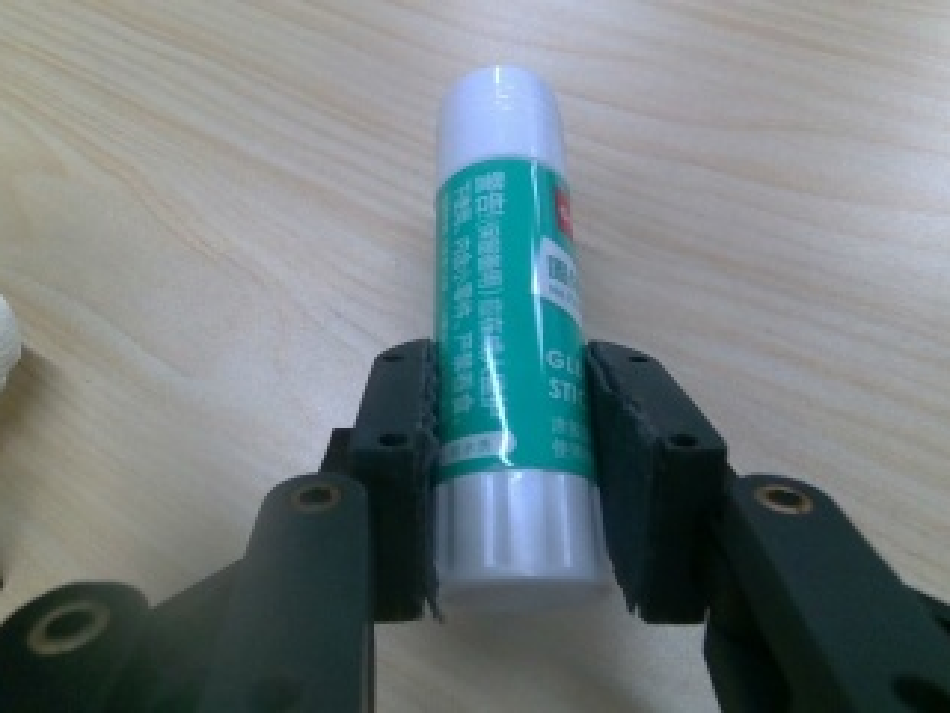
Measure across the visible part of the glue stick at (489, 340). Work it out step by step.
Physical size ≈ 2.1 cm
Opposite edges: (440, 345), (579, 331)
Size in the image = √((579 − 440)² + (345 − 331)²) = 140 px
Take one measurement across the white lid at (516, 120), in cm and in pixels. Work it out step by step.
Physical size ≈ 2.6 cm
Opposite edges: (439, 126), (561, 117)
Size in the image = √((561 − 439)² + (126 − 117)²) = 122 px
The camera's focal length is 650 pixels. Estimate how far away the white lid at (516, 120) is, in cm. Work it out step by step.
Depth = focal length × physical size ÷ size in the image = 650 × 2.6 ÷ 122 = 13.9 cm
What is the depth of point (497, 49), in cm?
19.3
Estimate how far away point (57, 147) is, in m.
0.19
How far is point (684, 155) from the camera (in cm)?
16.5
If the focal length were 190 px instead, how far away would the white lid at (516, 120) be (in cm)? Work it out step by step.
Depth = focal length × physical size ÷ size in the image = 190 × 2.6 ÷ 122 = 4.0 cm
